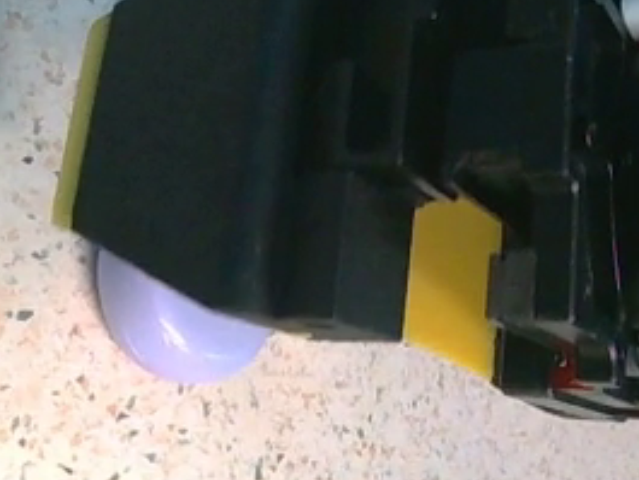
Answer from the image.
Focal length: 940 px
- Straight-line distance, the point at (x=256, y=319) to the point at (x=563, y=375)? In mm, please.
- 57 mm
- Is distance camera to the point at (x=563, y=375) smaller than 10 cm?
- No
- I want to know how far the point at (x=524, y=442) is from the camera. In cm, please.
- 38.1 cm
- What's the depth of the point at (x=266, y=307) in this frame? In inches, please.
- 4.7 in
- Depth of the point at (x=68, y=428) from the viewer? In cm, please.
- 20.4 cm
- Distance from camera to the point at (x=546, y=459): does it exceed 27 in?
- No
